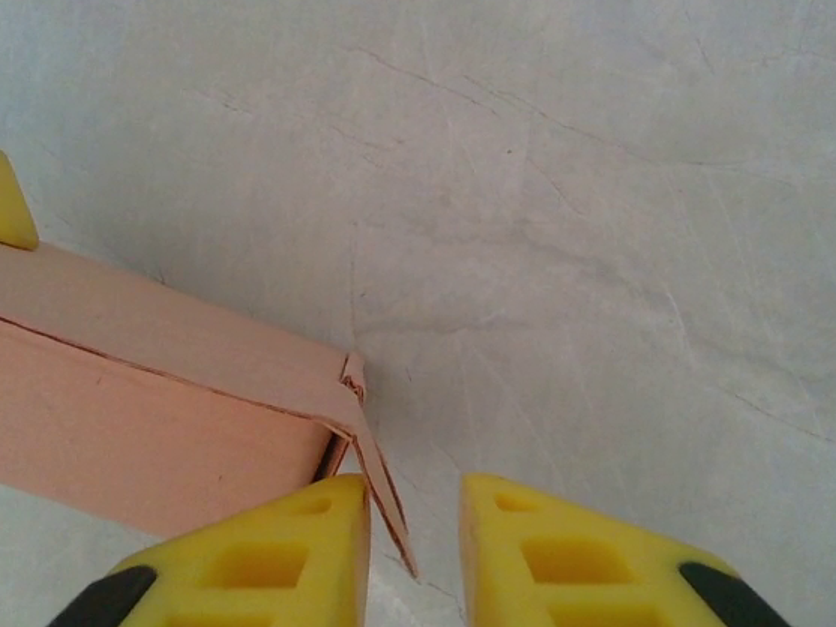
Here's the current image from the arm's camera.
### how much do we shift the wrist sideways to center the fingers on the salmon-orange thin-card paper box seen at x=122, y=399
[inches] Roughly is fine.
Left by 2 in

